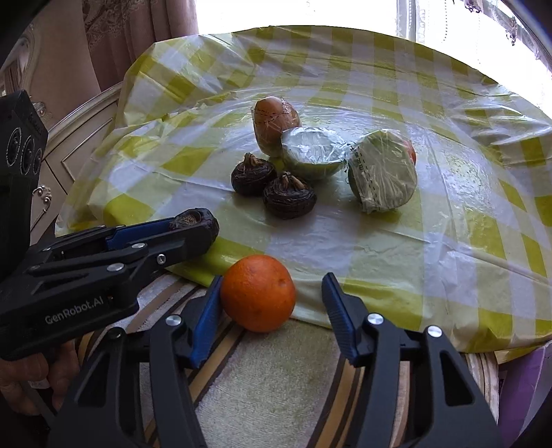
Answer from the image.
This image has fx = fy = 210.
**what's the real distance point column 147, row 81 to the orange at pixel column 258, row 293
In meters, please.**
0.453 meters

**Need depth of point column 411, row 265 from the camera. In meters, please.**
0.126 meters

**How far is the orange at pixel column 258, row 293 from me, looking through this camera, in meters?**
0.096 meters

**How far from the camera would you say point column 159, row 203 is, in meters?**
0.185 meters

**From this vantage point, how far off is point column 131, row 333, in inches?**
2.5 inches

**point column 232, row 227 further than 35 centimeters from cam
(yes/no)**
no

